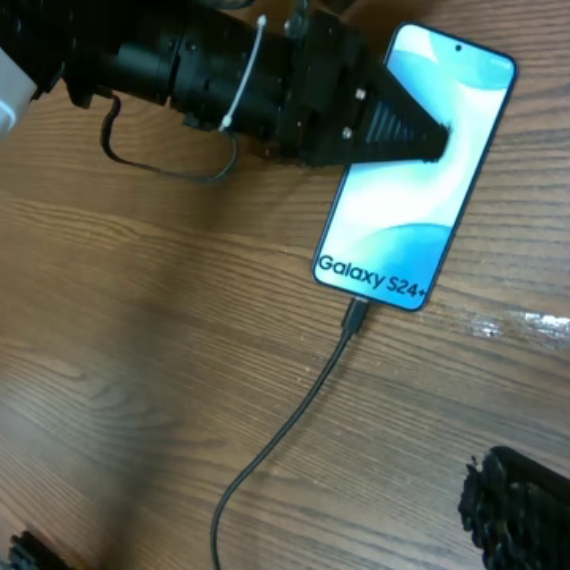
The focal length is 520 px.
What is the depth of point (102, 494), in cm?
50.2
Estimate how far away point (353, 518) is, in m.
0.35
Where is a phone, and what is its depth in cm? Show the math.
Position in the image: (399, 203)
Edges: (368, 296), (461, 40)
Size in the image = sqrt((461 - 368)^2 + (296 - 40)^2) = 272 px
True size: about 16.2 cm
Depth = focal length * true size / size in the image = 520 * 16.2 / 272 = 31.0 cm
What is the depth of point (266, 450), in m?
0.39
